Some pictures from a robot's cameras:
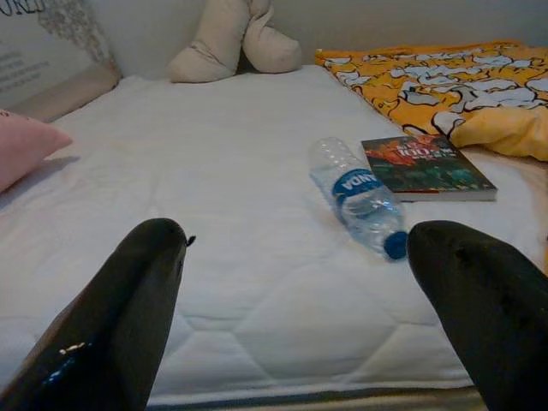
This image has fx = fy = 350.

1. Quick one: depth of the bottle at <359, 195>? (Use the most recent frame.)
It's about 389 millimeters away.
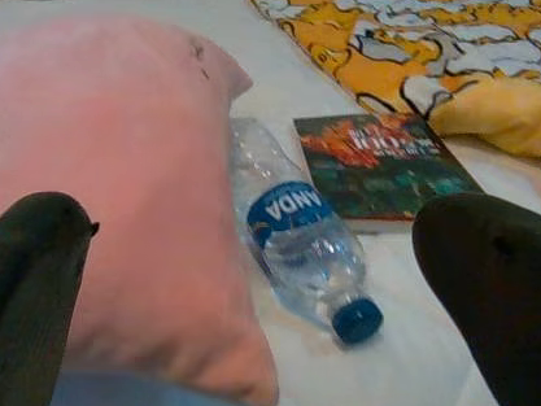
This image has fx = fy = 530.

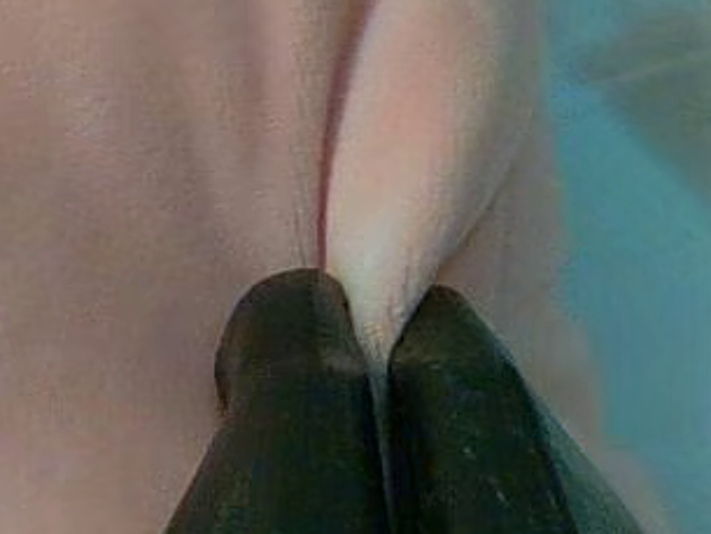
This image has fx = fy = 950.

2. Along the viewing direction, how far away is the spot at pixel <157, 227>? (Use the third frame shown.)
101 millimeters from the camera.
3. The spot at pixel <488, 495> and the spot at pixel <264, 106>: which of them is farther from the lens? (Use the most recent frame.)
It would be the spot at pixel <264, 106>.
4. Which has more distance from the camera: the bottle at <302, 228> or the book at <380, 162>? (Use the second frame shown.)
The book, by depth.
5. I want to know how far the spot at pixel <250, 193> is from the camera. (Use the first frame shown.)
About 491 millimeters from the camera.
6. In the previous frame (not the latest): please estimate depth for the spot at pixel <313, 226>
It's 365 millimeters away.
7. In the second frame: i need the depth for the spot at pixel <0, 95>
282 millimeters, roughly.
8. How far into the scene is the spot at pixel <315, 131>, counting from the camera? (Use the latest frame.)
The camera is 103 millimeters from the spot at pixel <315, 131>.
